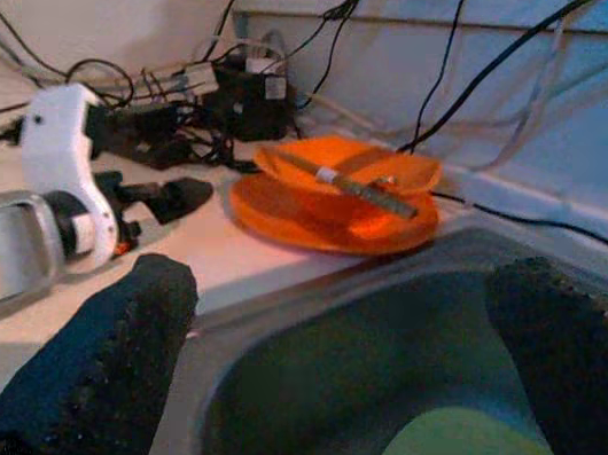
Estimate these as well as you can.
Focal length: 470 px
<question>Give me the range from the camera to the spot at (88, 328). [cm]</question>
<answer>6.9</answer>
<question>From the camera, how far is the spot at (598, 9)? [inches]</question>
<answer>15.2</answer>
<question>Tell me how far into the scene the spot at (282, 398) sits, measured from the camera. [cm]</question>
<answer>33.0</answer>
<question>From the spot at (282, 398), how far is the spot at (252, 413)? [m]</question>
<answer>0.030</answer>
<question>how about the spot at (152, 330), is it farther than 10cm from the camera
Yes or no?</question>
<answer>no</answer>
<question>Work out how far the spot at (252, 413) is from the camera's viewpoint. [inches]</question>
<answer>12.1</answer>
